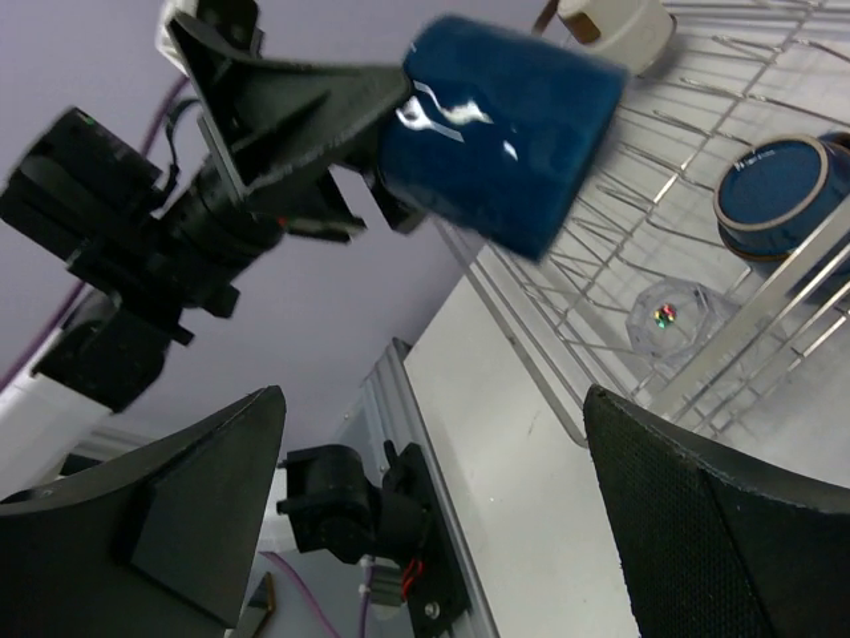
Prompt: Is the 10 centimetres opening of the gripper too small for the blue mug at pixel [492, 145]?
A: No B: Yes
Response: A

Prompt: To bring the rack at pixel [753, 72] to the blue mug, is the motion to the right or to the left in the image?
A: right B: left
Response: B

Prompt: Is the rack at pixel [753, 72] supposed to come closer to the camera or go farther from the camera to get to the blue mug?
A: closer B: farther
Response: A

